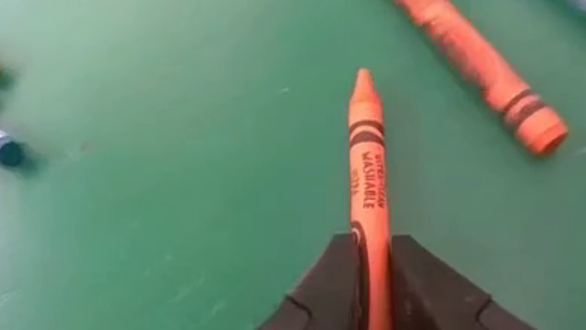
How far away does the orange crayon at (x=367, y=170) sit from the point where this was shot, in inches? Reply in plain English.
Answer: It's 4.4 inches away.
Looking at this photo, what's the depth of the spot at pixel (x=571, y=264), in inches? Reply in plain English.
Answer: Maybe 3.9 inches.
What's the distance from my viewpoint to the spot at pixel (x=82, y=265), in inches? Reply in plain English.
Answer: Around 4.8 inches.
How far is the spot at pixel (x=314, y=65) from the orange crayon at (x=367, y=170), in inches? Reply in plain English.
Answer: Approximately 1.6 inches.
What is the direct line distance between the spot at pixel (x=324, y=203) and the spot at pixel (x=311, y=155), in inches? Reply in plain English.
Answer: 0.5 inches
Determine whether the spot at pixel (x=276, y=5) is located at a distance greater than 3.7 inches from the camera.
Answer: yes
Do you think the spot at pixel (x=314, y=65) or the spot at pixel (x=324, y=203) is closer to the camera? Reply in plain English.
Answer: The spot at pixel (x=324, y=203), by the look of it.
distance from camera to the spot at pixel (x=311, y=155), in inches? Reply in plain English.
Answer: Somewhere near 4.9 inches.
